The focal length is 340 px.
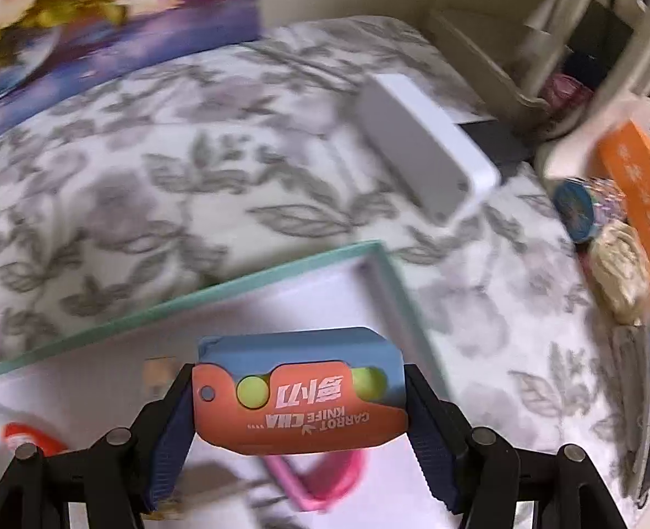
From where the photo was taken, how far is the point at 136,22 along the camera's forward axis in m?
0.219

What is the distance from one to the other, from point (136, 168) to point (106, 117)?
0.275 ft

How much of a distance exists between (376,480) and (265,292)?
0.119m

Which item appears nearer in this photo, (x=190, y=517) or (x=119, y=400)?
(x=190, y=517)

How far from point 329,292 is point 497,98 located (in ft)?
1.035

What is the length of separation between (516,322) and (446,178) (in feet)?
0.340

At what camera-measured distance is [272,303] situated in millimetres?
183

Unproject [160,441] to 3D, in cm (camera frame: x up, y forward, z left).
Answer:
(-4.4, 7.0, 4.1)

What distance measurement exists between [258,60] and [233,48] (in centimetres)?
4.0

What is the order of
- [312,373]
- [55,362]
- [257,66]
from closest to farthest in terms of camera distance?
[312,373] → [55,362] → [257,66]

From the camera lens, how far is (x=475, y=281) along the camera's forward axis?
0.205 meters

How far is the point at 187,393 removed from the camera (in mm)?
92

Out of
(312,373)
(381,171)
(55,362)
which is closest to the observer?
(312,373)

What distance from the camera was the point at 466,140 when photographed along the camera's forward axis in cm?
19.1

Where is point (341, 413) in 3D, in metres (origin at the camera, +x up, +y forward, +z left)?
(-0.045, 0.096, -0.006)

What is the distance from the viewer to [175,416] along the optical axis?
8.1 centimetres

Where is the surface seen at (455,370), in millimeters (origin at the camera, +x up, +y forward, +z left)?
(-60, 181, -78)

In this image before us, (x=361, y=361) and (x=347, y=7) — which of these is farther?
(x=347, y=7)

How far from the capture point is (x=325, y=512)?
0.141 metres

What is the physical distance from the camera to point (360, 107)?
0.233 metres

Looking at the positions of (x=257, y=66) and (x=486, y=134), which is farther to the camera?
(x=257, y=66)

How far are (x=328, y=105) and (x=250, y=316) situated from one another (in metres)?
0.178

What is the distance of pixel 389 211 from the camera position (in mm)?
217
